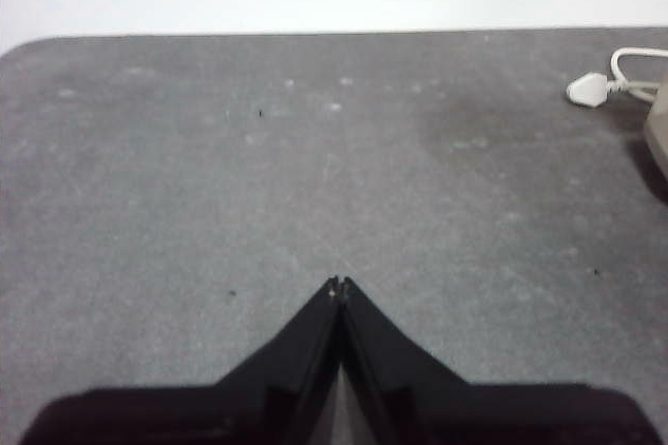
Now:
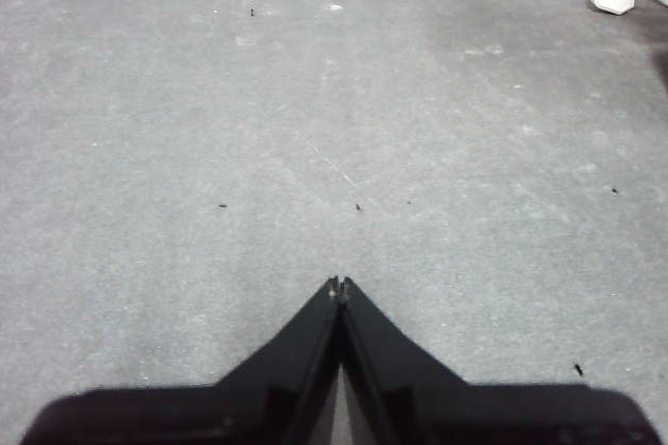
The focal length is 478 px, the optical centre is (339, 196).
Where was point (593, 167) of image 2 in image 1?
[575, 250]
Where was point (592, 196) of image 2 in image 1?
[576, 278]
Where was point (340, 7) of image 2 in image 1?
[340, 107]
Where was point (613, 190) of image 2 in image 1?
[595, 272]
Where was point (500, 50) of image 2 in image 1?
[485, 142]
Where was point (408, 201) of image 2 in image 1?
[405, 286]
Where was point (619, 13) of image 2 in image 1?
[594, 106]
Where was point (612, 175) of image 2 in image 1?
[594, 258]
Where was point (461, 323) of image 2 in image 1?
hidden
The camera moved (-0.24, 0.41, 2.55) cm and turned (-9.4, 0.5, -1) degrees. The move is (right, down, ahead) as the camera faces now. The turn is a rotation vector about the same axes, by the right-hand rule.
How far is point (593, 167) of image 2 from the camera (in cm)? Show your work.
Same point in image 1: (575, 250)
Lens distortion: small
Without the rotation = (575, 250) rotated by (9.4, -0.5, 1) degrees = (568, 175)
Disparity in x = 568 − 593 = -25 px
Pixels from centre = 568 − 339 = 229 px
Depth = (focal length × move right − pixels from centre × move ahead) / disparity = (478 × (-0.24) − 229 × 2.55) / (-25) = (-114.72 − 583.95) / (-25) = -698.67 / (-25) = 27.9 cm
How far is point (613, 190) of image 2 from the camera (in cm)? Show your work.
Same point in image 1: (595, 272)
Lens distortion: small
Without the rotation = (595, 272) rotated by (9.4, -0.5, 1) degrees = (586, 197)
Disparity in x = 586 − 613 = -27 px
Pixels from centre = 586 − 339 = 247 px
Depth = (focal length × move right − pixels from centre × move ahead) / disparity = (478 × (-0.24) − 247 × 2.55) / (-27) = (-114.72 − 629.85) / (-27) = -744.57 / (-27) = 27.6 cm
